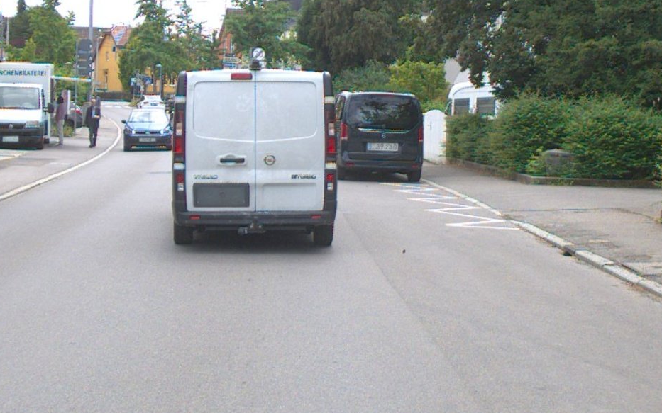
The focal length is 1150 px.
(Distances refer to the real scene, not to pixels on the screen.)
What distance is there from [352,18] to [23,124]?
2585 cm

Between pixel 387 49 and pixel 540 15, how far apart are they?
106 feet

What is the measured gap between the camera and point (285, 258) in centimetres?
1195

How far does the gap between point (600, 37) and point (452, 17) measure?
18.1ft

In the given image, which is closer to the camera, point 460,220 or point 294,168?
point 294,168

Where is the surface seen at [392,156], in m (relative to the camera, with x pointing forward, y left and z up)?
(24.34, -1.31, 1.03)

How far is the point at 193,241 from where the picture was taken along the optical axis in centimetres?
1289

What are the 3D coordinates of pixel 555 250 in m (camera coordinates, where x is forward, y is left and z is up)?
(13.93, -2.71, -0.50)

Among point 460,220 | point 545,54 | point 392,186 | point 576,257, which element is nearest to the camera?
point 576,257

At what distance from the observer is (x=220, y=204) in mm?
12104

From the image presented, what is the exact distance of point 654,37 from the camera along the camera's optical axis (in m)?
25.8

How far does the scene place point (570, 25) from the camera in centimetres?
2575

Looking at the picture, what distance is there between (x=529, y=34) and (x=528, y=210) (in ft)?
31.9

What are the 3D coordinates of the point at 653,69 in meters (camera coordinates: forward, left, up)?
(27.79, -7.83, 3.17)

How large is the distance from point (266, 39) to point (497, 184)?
33339 millimetres

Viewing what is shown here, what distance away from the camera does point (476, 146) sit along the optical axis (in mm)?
28907

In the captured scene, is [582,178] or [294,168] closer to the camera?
[294,168]

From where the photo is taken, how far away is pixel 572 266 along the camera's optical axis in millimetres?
12532

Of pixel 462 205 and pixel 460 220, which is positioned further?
pixel 462 205

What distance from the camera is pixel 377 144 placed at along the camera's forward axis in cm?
2430

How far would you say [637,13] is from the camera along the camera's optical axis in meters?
26.0

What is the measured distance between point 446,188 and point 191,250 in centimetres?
1085

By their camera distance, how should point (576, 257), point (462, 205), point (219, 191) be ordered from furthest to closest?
point (462, 205), point (576, 257), point (219, 191)
